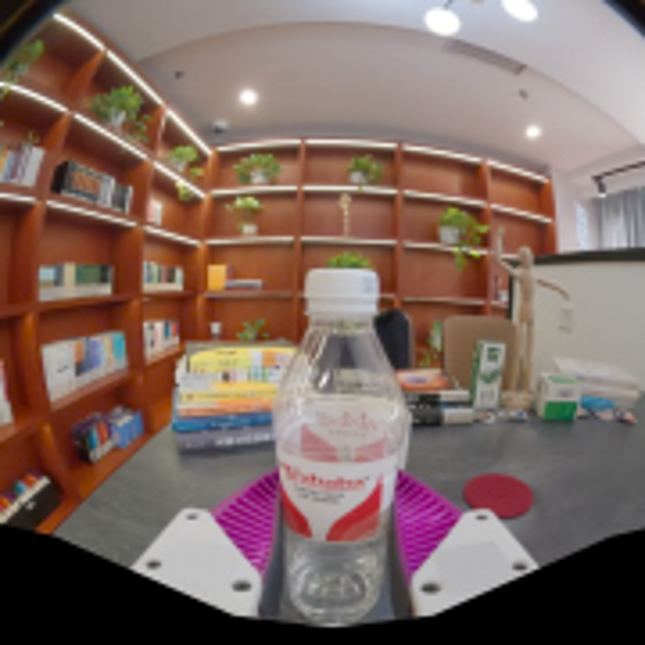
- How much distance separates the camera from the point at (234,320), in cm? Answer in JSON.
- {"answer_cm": 267.0}
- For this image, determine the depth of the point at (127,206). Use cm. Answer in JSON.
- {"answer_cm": 153.7}
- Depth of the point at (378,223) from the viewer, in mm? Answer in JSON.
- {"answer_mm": 2474}
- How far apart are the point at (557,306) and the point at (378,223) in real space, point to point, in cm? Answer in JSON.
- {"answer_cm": 171.7}
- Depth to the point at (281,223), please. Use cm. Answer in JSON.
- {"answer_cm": 253.0}
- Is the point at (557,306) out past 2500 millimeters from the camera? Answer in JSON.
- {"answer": false}
